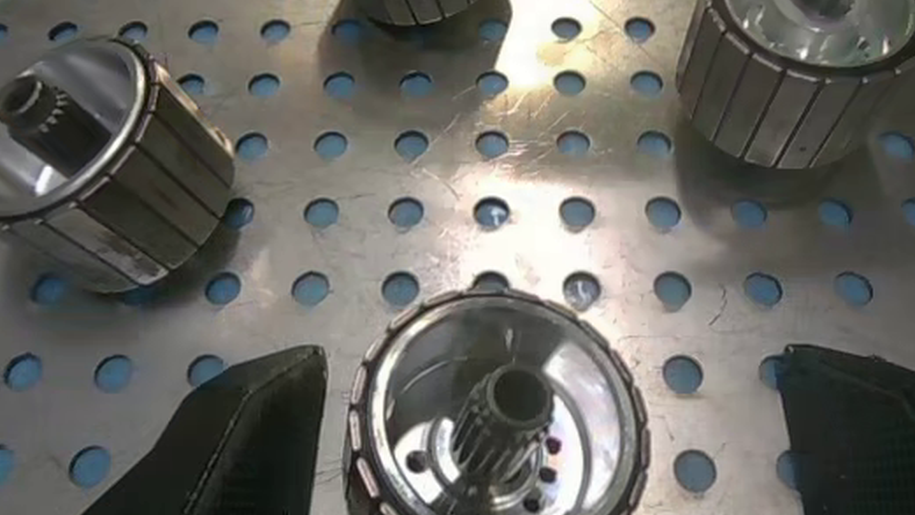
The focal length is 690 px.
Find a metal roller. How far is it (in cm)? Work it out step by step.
Position in the image: (810, 20)
Opposite edges: (694, 15), (899, 77)
Size in the image = √((899 - 694)² + (77 - 15)²) = 214 px
True size ≈ 3.2 cm
Distance = focal length × true size / size in the image = 690 × 3.2 / 214 = 10.3 cm
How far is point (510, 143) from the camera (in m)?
0.13
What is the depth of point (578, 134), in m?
0.13
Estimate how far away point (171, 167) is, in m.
0.11
